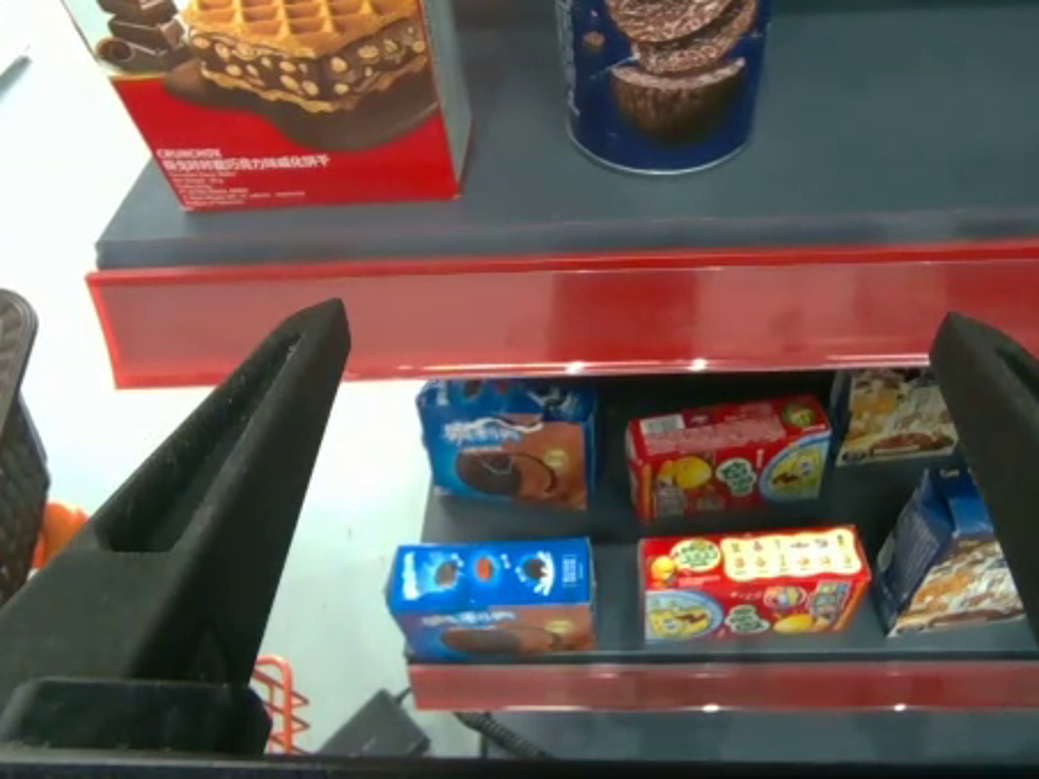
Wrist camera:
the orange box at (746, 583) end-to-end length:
14.7 cm
